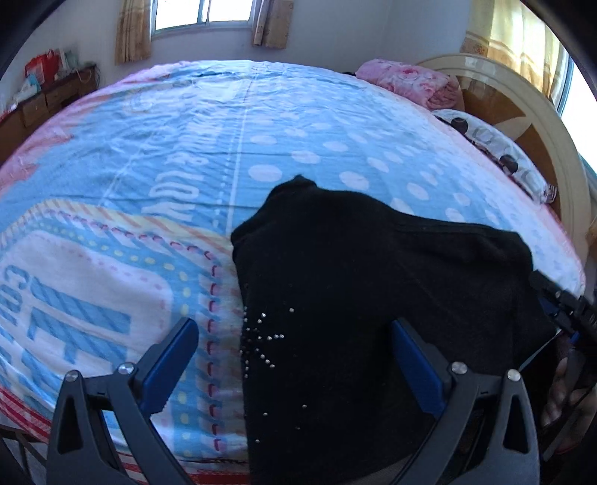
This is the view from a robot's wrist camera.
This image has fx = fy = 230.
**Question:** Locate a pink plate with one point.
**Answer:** I can't answer that: there isn't a pink plate in the photo.

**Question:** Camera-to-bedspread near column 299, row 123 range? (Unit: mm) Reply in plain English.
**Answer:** About 295 millimeters from the camera.

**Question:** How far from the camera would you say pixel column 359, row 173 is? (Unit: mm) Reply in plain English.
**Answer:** That's 228 millimeters.

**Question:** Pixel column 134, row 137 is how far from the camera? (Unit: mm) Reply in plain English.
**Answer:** 220 millimeters, roughly.

